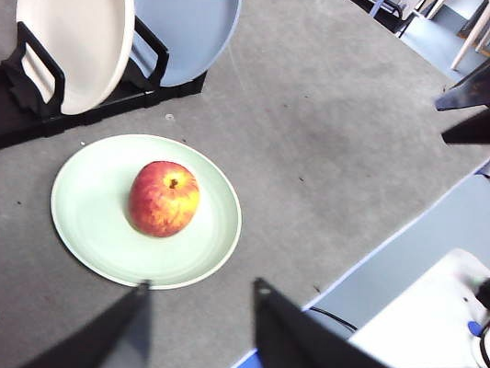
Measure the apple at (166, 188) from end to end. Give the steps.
Real span: about 7.9 cm
Edges: (154, 236), (173, 162)
Span in pixels = sqrt((173 - 154)^2 + (236 - 162)^2) = 76 px
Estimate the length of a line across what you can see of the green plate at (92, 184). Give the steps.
Real span: about 20.1 cm
Edges: (51, 200), (241, 221)
Span in pixels = sqrt((241 - 51)^2 + (221 - 200)^2) = 191 px
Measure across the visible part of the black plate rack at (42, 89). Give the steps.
Real span: about 12.6 cm
Edges: (23, 23), (56, 133)
Span in pixels = sqrt((56 - 23)^2 + (133 - 23)^2) = 115 px
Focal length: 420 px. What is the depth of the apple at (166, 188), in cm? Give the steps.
Depth = focal length * real span / span in pixels = 420 * 7.9 / 76 = 43.7 cm
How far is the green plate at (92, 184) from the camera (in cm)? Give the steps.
Depth = focal length * real span / span in pixels = 420 * 20.1 / 191 = 44.2 cm
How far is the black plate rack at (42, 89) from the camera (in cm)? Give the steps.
Depth = focal length * real span / span in pixels = 420 * 12.6 / 115 = 46.0 cm
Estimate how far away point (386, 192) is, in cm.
59.6
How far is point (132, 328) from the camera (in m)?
0.105
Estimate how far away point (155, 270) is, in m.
0.423
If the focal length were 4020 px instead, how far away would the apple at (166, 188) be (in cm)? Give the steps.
Depth = focal length * real span / span in pixels = 4020 * 7.9 / 76 = 417.9 cm
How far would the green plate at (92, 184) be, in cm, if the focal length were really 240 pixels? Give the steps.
Depth = focal length * real span / span in pixels = 240 * 20.1 / 191 = 25.3 cm
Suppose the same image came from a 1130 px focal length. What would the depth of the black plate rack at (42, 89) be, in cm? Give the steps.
Depth = focal length * real span / span in pixels = 1130 * 12.6 / 115 = 123.8 cm
